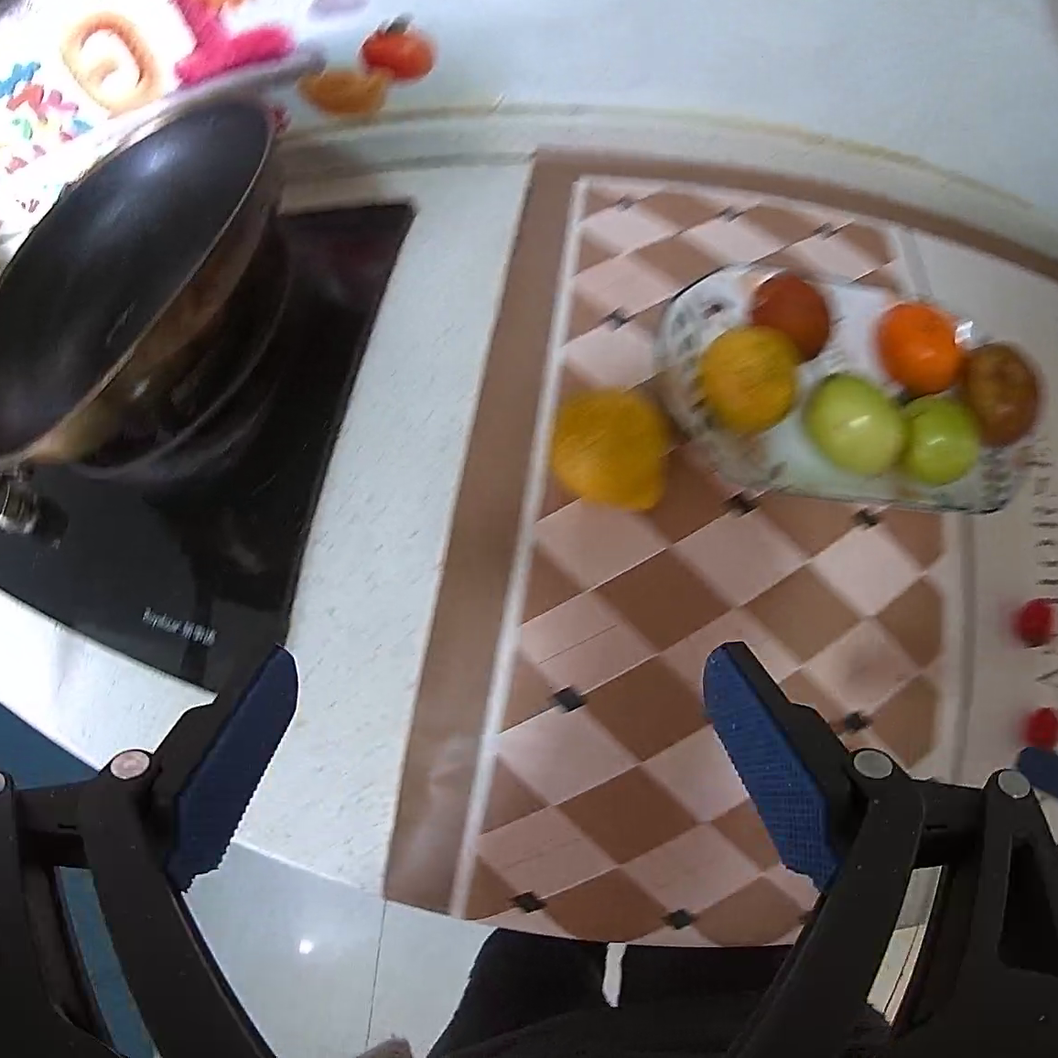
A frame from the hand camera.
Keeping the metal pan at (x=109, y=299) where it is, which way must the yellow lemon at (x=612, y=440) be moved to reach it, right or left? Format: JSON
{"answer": "left"}

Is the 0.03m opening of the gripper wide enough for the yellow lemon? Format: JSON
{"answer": false}

